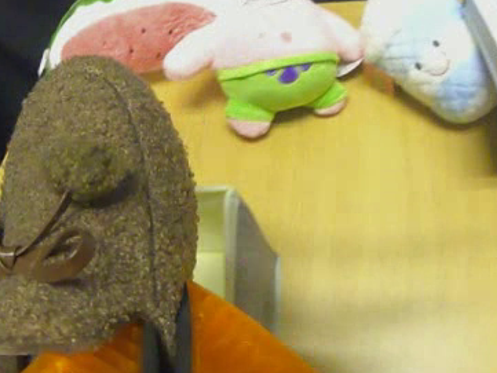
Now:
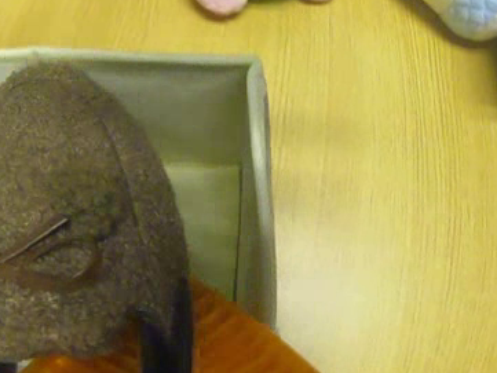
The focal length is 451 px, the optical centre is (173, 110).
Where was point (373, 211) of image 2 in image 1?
[374, 275]
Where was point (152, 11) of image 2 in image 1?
[202, 138]
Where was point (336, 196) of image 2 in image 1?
[344, 266]
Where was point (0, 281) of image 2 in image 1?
moved
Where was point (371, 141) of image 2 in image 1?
[372, 221]
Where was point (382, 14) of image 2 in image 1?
[384, 114]
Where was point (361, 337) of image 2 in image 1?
out of view
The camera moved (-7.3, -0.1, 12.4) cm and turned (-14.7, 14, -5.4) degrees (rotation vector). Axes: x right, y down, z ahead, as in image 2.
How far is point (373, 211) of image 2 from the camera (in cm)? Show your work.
Match in image 1: (374, 275)
Lens distortion: too large to triangulate
Estimated depth ≈ 30.5 cm
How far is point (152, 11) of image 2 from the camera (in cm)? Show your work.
Match in image 1: (202, 138)
Lens distortion: too large to triangulate
Estimated depth ≈ 41.3 cm
